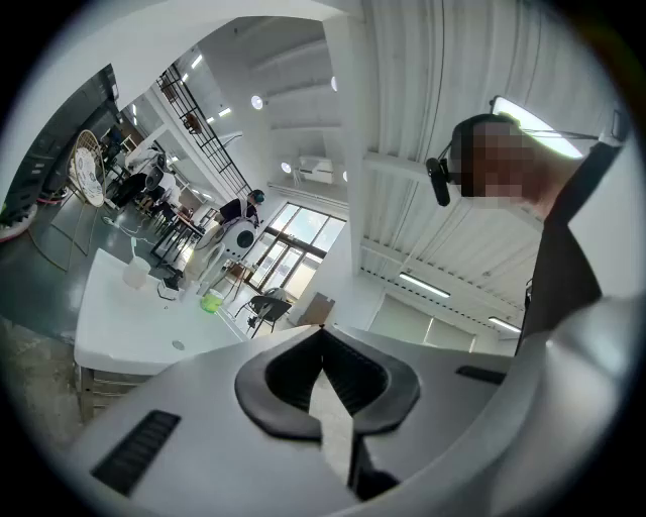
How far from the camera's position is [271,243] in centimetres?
638.0

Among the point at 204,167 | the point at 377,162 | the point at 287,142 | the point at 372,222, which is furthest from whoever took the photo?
the point at 287,142

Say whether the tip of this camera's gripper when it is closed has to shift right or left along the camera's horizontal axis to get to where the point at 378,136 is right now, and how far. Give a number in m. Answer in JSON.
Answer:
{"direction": "right", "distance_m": 0.611}

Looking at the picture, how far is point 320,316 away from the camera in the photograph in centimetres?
441.3

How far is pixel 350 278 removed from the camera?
4.868 metres

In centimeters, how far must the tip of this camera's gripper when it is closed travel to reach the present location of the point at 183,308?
80.6

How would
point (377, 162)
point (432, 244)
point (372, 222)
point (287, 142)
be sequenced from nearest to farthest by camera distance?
1. point (377, 162)
2. point (432, 244)
3. point (372, 222)
4. point (287, 142)

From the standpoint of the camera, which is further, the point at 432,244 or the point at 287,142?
the point at 287,142

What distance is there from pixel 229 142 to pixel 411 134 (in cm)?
675.4

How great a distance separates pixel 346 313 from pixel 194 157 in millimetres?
7384

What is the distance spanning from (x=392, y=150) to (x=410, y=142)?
22.9cm

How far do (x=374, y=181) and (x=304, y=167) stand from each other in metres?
4.248

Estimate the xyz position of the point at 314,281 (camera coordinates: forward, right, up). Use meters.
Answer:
(5.054, -0.226, -0.939)

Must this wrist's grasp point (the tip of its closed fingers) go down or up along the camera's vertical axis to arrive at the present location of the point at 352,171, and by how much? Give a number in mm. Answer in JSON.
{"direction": "up", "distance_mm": 1064}

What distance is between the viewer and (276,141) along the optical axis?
19.035 feet

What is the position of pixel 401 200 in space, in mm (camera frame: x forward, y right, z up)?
(1912, 1112, 736)

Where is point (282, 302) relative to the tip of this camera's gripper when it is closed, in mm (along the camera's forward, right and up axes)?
(1666, -483, -546)

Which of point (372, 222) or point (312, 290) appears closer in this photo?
point (372, 222)

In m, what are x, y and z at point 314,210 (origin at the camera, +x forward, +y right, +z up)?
(6.580, -0.296, 1.896)

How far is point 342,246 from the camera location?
17.767 feet

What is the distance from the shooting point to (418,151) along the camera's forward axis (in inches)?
49.54

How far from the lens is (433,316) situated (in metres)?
3.925

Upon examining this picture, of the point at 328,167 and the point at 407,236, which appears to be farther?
the point at 328,167

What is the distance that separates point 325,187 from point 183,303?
21.114 ft

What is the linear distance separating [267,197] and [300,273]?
4.426m

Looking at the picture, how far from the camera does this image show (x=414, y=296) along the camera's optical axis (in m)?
4.199

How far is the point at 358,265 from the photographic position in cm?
435.0
